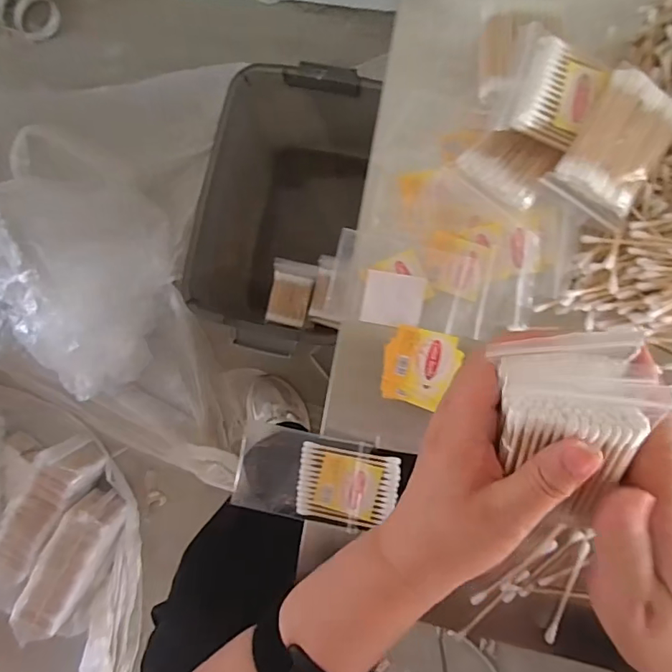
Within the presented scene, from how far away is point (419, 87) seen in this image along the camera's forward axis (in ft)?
1.194

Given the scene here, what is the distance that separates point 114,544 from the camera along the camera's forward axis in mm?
806

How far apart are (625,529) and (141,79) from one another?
1002 mm

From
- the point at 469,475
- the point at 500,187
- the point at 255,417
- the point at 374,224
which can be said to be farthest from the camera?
the point at 255,417

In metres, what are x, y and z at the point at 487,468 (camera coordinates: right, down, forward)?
(0.073, 0.064, 0.237)

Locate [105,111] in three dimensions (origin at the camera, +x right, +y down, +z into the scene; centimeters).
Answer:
(-41.4, -40.4, 86.6)

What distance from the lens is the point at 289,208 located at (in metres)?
0.959

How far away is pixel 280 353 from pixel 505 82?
448mm

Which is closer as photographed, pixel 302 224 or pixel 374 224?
pixel 374 224

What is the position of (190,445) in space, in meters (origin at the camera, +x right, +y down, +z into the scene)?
(-0.247, 0.186, 0.817)

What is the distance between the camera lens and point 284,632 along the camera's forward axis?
259mm

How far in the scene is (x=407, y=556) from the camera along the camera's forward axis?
246 millimetres

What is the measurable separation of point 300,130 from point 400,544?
0.747 metres

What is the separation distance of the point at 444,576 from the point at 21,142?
2.817ft

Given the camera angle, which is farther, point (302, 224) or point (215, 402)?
point (302, 224)

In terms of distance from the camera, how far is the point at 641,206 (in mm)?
330

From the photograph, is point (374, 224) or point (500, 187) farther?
point (374, 224)

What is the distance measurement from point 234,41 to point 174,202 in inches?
12.54

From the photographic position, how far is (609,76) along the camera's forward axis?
0.311 metres

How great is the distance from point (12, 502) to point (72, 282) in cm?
37.9

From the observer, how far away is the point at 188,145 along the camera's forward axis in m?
0.872

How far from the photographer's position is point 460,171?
344 millimetres

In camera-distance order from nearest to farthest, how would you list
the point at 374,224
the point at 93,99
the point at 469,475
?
the point at 469,475, the point at 374,224, the point at 93,99
